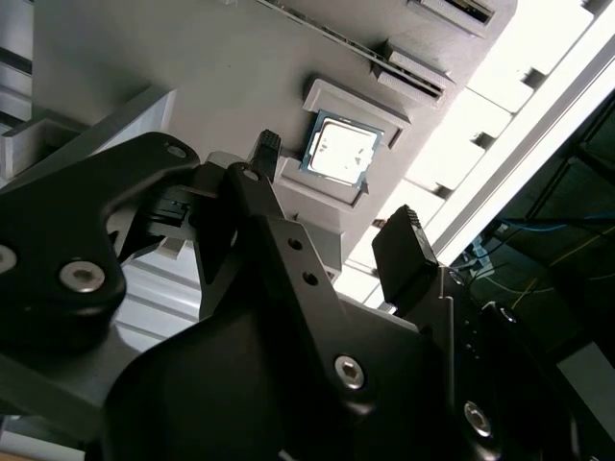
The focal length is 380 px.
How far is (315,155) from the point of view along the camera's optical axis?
215 mm

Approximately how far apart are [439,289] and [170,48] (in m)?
0.180

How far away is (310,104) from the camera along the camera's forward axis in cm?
20.0

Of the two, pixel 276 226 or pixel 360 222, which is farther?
pixel 360 222

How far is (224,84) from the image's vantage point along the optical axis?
0.207 metres

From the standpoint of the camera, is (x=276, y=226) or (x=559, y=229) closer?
(x=276, y=226)

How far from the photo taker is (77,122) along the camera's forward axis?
224mm

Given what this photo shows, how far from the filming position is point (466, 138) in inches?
8.92

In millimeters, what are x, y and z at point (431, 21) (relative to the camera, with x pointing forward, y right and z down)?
(184, 61, -101)

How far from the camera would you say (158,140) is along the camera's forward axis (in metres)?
0.109

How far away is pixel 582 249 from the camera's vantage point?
49.49 inches

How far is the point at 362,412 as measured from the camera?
0.063 meters

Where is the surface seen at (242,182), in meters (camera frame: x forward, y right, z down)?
(0.108, -0.018, -0.013)

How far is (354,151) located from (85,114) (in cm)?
15.8

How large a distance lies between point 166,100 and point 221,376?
18.5cm

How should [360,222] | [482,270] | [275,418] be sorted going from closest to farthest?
[275,418]
[360,222]
[482,270]

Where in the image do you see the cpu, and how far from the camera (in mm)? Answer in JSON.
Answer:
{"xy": [338, 155], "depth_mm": 214}
